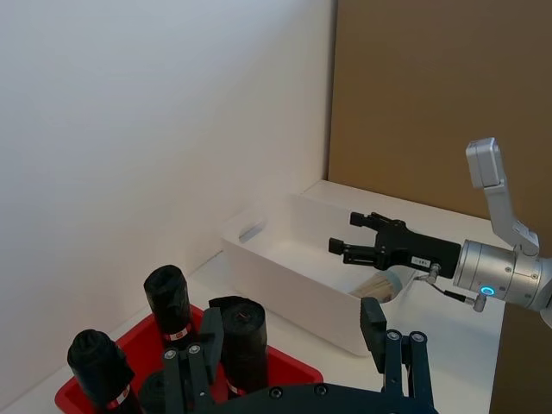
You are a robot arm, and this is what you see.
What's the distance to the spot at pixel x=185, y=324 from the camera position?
Its depth is about 40 cm.
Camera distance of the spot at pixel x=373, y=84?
That's 83 cm.
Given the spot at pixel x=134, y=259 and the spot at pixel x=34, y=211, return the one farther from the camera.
It would be the spot at pixel x=134, y=259.
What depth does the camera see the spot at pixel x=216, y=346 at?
Its depth is about 16 cm.
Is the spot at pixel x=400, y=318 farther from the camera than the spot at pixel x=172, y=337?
yep
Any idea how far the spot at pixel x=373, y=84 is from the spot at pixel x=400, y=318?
Just about 56 cm.
